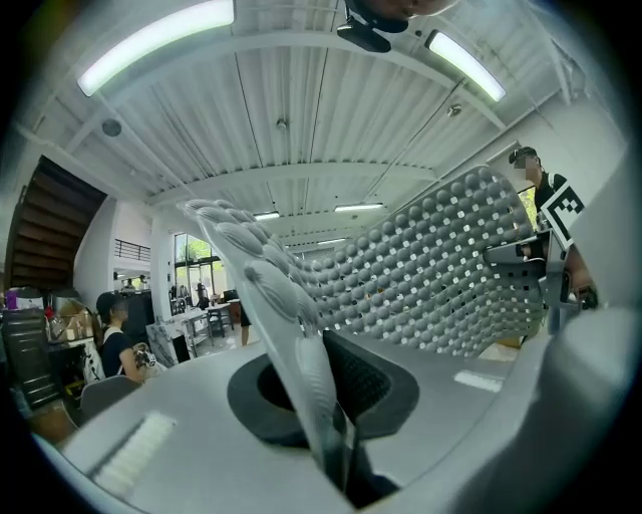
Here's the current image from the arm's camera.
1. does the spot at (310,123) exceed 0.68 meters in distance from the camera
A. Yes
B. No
A
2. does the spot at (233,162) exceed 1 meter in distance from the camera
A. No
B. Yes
B
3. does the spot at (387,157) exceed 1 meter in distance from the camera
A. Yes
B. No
A
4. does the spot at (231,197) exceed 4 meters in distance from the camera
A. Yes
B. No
B
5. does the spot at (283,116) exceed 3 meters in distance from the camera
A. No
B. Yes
A
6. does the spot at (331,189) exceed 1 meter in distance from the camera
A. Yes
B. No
A
